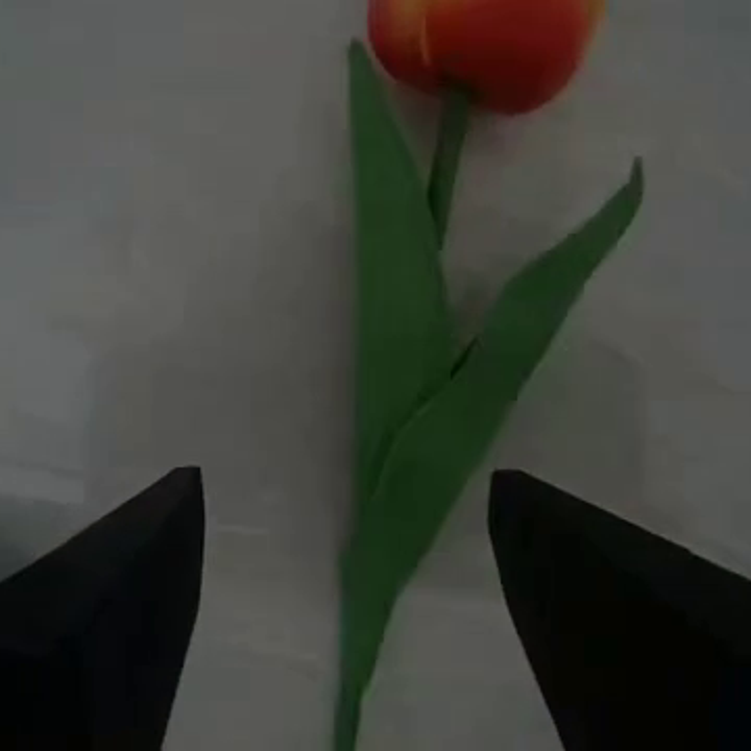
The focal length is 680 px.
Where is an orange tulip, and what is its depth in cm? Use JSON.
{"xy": [482, 42], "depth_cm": 10.0}
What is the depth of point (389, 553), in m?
0.129
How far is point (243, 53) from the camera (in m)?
0.126
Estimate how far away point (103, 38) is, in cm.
12.8
